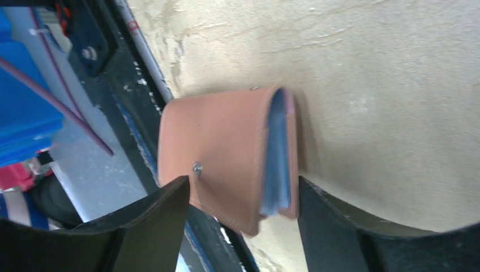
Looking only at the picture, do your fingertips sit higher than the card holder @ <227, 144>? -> no
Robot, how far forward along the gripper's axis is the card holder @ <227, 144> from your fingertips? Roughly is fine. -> 1 cm
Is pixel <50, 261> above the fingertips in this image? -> no
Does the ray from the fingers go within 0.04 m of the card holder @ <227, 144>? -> yes
